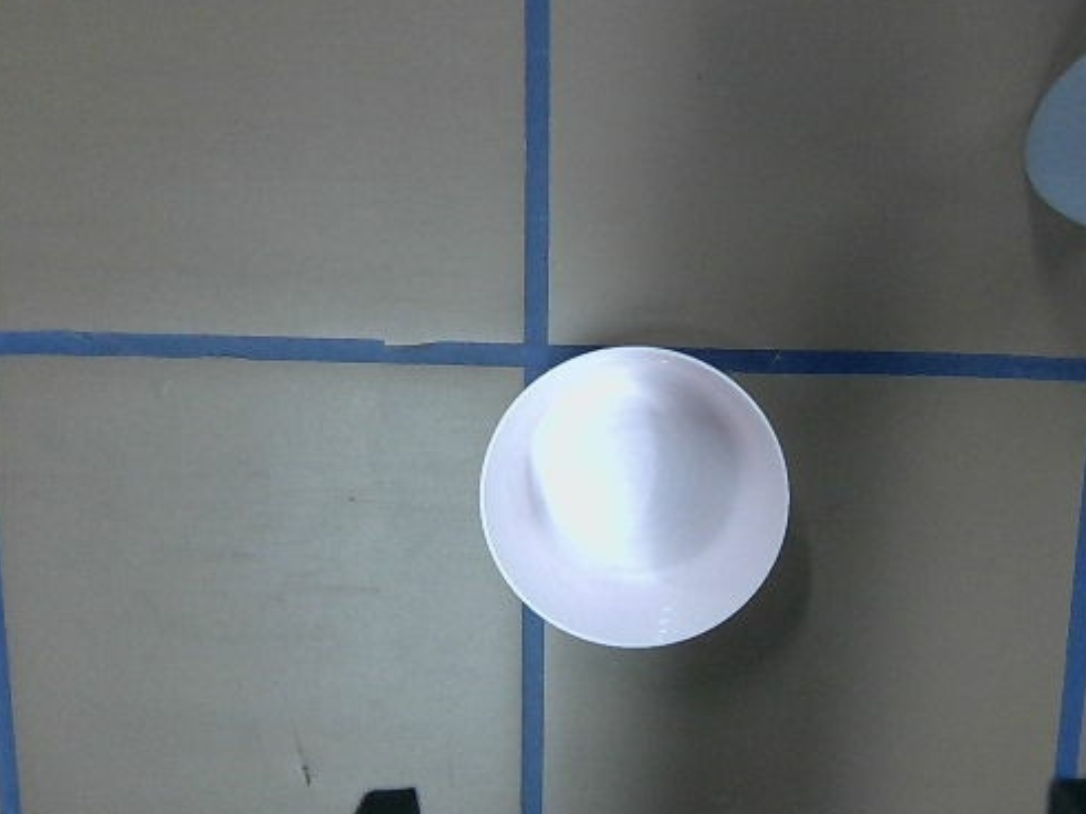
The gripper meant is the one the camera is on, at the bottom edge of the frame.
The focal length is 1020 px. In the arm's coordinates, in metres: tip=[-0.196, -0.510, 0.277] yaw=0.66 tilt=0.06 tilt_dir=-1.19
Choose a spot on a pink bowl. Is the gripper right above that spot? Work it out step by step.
Pink bowl: at (635, 496)
Spot straight below the gripper: (688, 465)
Gap right in the image ≈ -0.022 m
Gap up in the image ≈ -0.013 m
Image right, in the arm's axes = (cos(yaw), sin(yaw)) = (cos(0.66), sin(0.66)) = (0.790, 0.613)
Image up, in the arm's axes = (-sin(yaw), cos(yaw)) = (-0.613, 0.790)
Move = gap right × image right + gap up × image up = -0.022 × (0.790, 0.613) + (-0.013) × (-0.613, 0.790) = (-0.009, -0.024) m
Target = tip + move = (-0.196, -0.510) + (-0.009, -0.024) = (-0.205, -0.534) m
Distance to move = √((-0.009)² + (-0.024)²) = 0.026 m
Lined up (within 0.02 m)? 0.026 ≥ 0.02, so no
